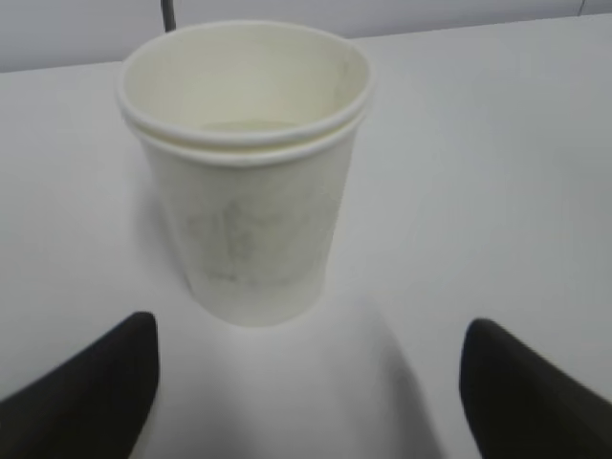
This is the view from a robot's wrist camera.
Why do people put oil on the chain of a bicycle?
Oil reduces friction and wear and helps keep the chain from rusting.
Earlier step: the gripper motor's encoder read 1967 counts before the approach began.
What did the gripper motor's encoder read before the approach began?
It read 1967 counts.
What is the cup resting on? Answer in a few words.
A pale, flat surface
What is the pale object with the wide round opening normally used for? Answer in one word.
Drinking
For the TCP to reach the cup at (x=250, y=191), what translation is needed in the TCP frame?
1.6 cm left, 3.7 cm up and 0.6 cm forward in the gripper frame.
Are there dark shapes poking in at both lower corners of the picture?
Yes, there is a dark shape at each lower corner.
